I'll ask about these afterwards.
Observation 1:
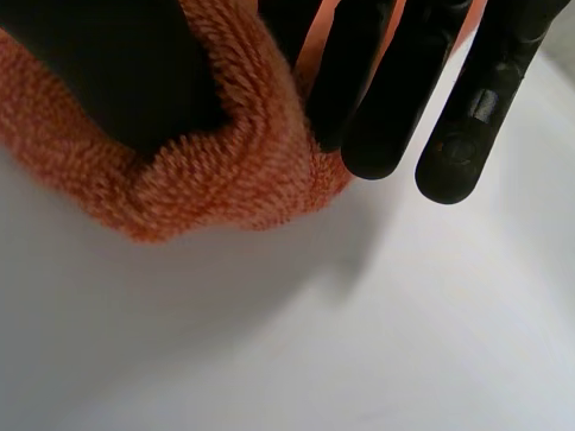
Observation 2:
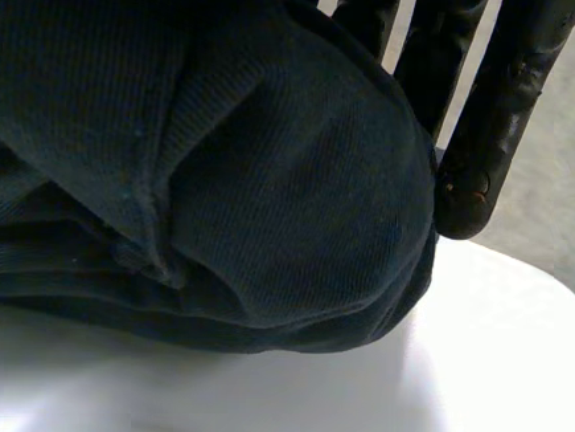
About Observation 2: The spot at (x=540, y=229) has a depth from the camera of 483 millimetres.
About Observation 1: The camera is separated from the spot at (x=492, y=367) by 167 millimetres.
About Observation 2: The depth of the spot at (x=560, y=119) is 458 millimetres.
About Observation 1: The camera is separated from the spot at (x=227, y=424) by 107 millimetres.
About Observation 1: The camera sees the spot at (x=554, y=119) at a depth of 403 millimetres.
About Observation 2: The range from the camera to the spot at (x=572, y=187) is 469 millimetres.
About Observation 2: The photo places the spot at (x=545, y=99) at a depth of 456 millimetres.
